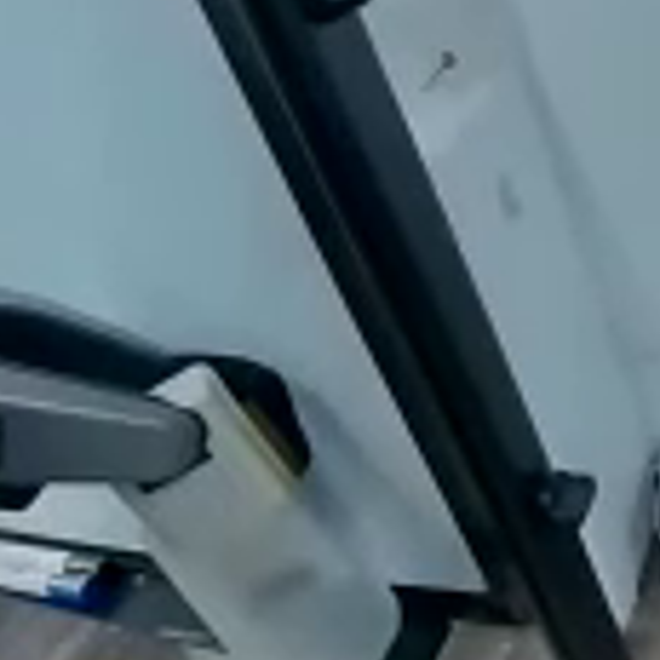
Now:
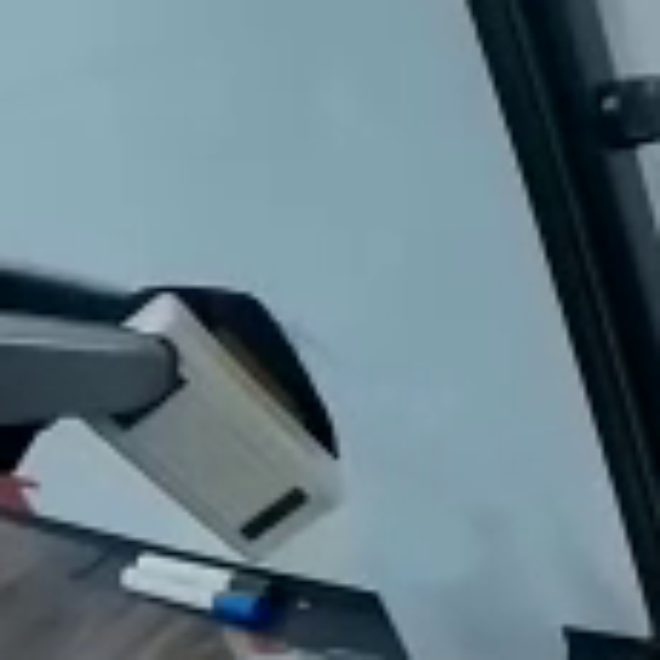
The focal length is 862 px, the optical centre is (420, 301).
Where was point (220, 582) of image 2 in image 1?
[58, 566]
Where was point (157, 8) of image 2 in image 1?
out of view
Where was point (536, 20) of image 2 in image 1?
out of view
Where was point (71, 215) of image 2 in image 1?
out of view
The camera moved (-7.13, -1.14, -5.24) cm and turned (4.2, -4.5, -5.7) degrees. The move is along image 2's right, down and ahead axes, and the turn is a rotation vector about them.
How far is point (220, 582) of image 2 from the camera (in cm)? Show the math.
In image 1: (58, 566)
Lens distortion: too large to triangulate
Depth by eye ≈ 57.2 cm
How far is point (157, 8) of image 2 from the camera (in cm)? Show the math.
In image 1: out of view, so can't triangulate
Depth by eye ≈ 38.8 cm
